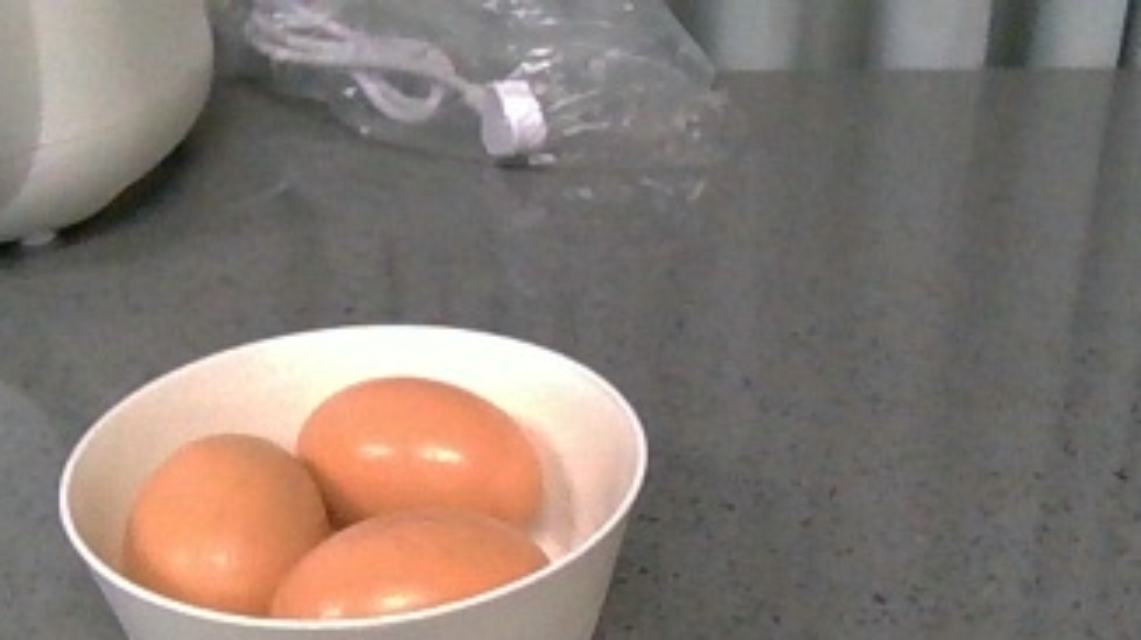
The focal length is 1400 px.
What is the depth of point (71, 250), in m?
0.503
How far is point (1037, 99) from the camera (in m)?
0.652
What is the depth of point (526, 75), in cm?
56.6
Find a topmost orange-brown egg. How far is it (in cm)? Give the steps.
Pixel: (397, 445)
Endpoints: (299, 451), (533, 451)
Span in pixels = 533 - 299 = 234 px
Real span ~ 5.2 cm
Distance = focal length * real span / span in pixels = 1400 * 5.2 / 234 = 31.1 cm
